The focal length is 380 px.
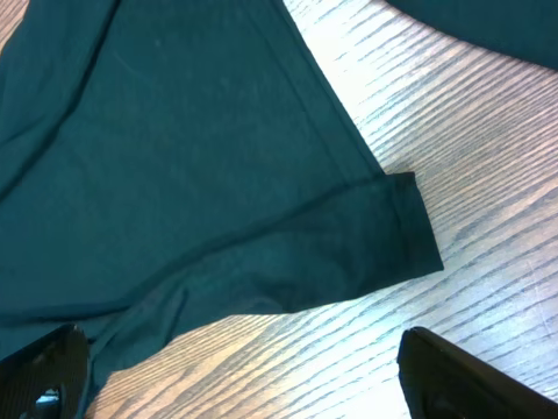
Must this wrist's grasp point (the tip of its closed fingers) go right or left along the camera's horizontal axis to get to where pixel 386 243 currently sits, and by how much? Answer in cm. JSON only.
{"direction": "right", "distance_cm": 8.0}

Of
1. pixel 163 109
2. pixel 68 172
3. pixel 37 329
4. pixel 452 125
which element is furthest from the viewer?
pixel 37 329

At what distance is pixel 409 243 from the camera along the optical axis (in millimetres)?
256

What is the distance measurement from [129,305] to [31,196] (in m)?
0.129

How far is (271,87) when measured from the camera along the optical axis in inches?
10.09

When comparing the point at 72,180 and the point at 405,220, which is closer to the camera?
the point at 405,220

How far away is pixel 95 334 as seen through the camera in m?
0.317

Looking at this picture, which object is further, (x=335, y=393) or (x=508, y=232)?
(x=335, y=393)

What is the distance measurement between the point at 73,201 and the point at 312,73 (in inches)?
8.56

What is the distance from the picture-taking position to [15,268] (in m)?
0.326

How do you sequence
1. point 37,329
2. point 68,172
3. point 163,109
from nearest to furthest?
point 163,109
point 68,172
point 37,329

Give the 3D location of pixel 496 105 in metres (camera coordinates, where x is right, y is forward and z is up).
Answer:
(0.128, 0.234, 0.061)

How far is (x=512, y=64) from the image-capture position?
229mm

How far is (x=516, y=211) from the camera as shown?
0.242 meters

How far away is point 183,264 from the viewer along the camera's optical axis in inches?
11.50

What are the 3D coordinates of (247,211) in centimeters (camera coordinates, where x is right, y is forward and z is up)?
(-2.4, 27.5, -0.1)

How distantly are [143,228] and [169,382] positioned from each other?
5.33 inches

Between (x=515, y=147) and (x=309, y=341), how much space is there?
185 mm

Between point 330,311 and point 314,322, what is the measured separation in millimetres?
15

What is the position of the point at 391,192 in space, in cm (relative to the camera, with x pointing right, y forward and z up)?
(7.2, 25.3, 1.1)

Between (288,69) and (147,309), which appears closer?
(288,69)

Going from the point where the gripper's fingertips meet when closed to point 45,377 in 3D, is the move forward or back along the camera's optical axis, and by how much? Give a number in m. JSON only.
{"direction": "back", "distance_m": 0.023}

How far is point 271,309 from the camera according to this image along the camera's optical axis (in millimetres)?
282

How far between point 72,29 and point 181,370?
28.7cm

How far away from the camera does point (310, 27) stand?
24.5 centimetres

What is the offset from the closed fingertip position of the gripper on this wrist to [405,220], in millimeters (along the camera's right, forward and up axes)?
(91, 160, 27)

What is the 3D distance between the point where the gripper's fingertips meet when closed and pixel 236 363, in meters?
0.224
